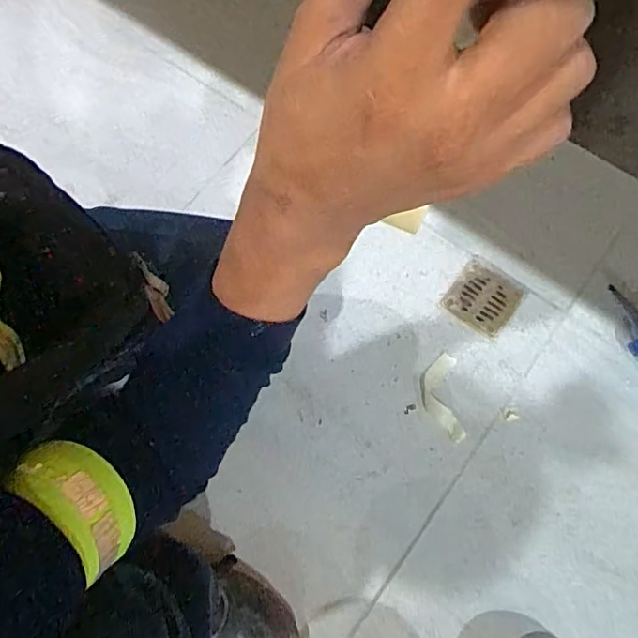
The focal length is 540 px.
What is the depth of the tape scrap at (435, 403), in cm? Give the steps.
Edge pixels: (443, 352), (455, 442)
Physical size ≈ 13.4 cm
Size in pixels = √((455 − 443)² + (442 − 352)²) = 91 px
Distance from the camera = focal length × physical size / size in pixels = 540 × 13.4 / 91 = 79.5 cm
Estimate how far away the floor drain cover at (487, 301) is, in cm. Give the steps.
Edge pixels: (455, 279), (511, 318)
Physical size ≈ 10.6 cm
Size in pixels = √((511 − 455)² + (318 − 279)²) = 68 px
Distance from the camera = focal length × physical size / size in pixels = 540 × 10.6 / 68 = 84.2 cm
